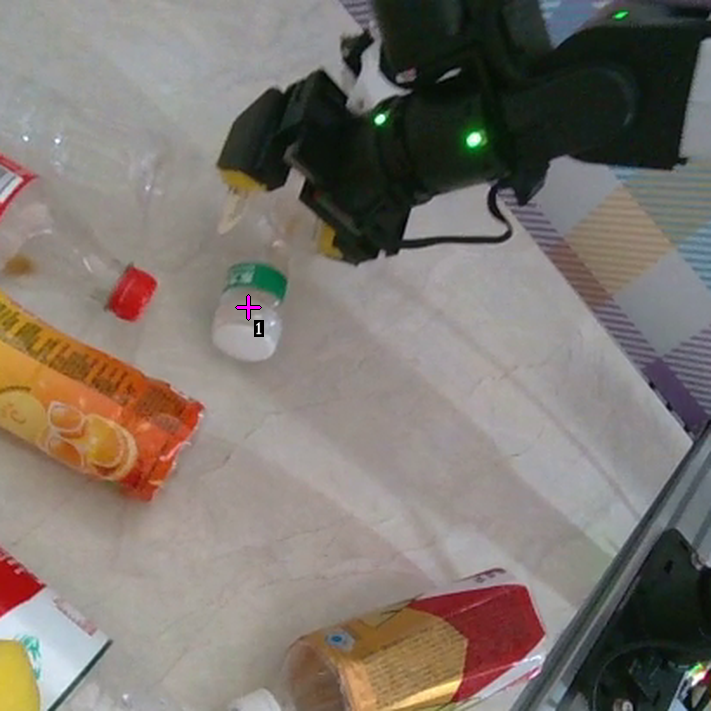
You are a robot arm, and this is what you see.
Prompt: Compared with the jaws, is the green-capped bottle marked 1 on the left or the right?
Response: left

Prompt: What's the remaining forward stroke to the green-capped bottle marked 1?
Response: roughly 12.7 in

